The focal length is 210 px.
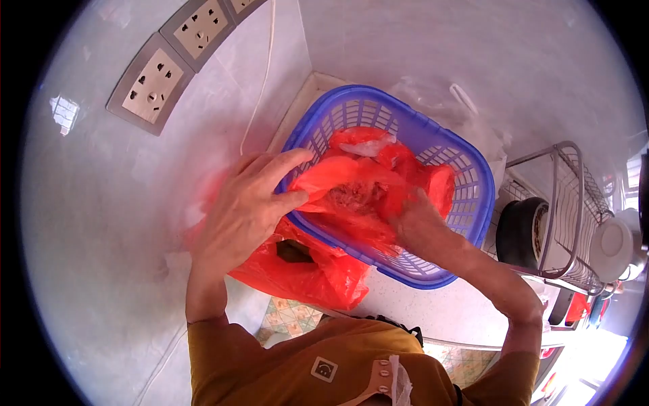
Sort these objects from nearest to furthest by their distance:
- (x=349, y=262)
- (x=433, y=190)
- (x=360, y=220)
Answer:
1. (x=433, y=190)
2. (x=349, y=262)
3. (x=360, y=220)

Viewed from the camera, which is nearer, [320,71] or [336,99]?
[336,99]

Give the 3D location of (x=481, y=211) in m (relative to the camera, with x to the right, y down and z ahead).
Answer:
(0.250, 0.017, 0.304)

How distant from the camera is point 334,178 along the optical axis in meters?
0.280

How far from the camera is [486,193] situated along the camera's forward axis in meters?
0.301

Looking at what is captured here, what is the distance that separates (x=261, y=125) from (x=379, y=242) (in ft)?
1.123

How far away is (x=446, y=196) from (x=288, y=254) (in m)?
0.383

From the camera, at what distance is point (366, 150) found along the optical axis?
0.448m

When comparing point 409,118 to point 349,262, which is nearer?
point 409,118

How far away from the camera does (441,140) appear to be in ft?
1.123

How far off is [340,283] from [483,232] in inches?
11.12

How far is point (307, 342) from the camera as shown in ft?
0.846

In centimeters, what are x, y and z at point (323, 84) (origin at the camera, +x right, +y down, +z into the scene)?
(-4.3, -31.2, 49.4)

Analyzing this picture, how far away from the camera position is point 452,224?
37.7cm

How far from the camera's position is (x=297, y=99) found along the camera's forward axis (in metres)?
0.476

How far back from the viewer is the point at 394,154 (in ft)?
1.448

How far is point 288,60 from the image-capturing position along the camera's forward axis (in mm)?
354

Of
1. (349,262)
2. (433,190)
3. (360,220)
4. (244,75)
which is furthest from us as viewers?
(360,220)

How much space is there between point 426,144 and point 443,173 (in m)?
0.085

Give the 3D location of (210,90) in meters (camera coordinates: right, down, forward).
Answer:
(-0.174, -0.150, 0.213)

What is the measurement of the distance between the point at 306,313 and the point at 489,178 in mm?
1384

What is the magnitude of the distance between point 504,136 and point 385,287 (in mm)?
477
